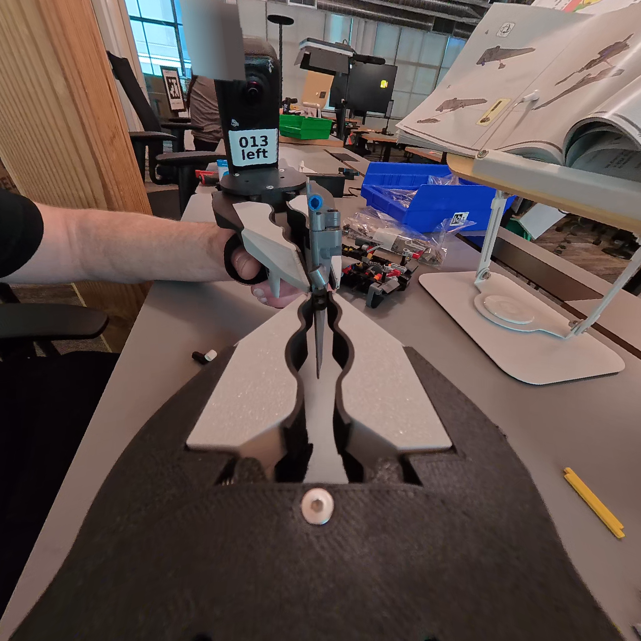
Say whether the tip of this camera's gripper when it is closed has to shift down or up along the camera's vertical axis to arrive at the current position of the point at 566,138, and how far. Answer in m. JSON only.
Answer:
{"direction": "up", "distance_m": 0.142}

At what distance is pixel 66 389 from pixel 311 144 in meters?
1.815

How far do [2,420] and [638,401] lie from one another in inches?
26.38

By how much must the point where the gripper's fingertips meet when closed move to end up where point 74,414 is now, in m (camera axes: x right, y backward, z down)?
(-0.306, -0.182, 0.131)

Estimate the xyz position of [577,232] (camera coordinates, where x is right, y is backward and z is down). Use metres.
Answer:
(3.062, -3.205, -1.049)

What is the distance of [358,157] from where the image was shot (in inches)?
57.11

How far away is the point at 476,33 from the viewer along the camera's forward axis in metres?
0.377

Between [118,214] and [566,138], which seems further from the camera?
[118,214]

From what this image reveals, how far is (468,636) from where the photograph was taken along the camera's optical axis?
0.120 ft

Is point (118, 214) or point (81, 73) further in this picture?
point (81, 73)

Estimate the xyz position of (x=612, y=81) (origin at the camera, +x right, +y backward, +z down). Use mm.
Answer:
(266, -245, -218)

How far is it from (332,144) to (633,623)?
2057 mm

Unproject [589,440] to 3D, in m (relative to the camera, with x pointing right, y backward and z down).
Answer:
(0.236, -0.235, 0.105)

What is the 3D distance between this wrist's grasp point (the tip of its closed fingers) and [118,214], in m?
0.315

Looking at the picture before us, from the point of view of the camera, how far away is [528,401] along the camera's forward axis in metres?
0.263

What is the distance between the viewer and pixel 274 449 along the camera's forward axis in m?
0.069

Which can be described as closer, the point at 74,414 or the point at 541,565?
the point at 541,565

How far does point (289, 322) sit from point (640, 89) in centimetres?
32.0

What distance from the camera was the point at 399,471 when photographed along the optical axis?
58 millimetres

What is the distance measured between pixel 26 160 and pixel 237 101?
1.944 feet

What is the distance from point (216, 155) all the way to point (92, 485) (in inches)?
39.18

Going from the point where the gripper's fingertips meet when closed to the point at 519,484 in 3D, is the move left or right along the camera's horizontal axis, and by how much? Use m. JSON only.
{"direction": "right", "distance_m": 0.042}

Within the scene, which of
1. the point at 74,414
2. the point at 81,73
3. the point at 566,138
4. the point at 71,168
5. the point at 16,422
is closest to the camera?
the point at 566,138

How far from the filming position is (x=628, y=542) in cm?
17.8

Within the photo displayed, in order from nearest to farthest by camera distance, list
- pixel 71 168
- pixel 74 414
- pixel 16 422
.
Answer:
pixel 16 422 → pixel 74 414 → pixel 71 168

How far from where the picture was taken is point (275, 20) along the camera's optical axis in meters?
3.928

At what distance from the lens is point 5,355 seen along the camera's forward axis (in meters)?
0.488
